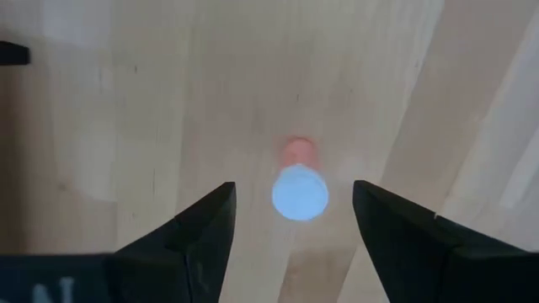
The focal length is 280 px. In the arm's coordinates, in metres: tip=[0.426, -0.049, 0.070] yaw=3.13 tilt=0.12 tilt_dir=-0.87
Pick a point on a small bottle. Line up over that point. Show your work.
Small bottle: at (300, 194)
Going straight down, the gripper lands at: (295, 181)
Offset right in the image ≈ 0.003 m
Offset up in the image ≈ -0.006 m
Image right, in the arm's axes = (cos(yaw), sin(yaw)) = (cos(3.13), sin(3.13)) = (-1.000, 0.012)
Image up, in the arm's axes = (-sin(yaw), cos(yaw)) = (-0.012, -1.000)
Move = offset right × image right + offset up × image up = 0.003 × (-1.000, 0.012) + (-0.006) × (-0.012, -1.000) = (-0.003, 0.006) m
New position = tip + move = (0.426, -0.049) + (-0.003, 0.006) = (0.423, -0.043) m
Distance to move = √((-0.003)² + 0.006²) = 0.007 m
Already lined up (within 0.02 m)? 0.007 < 0.02, so yes
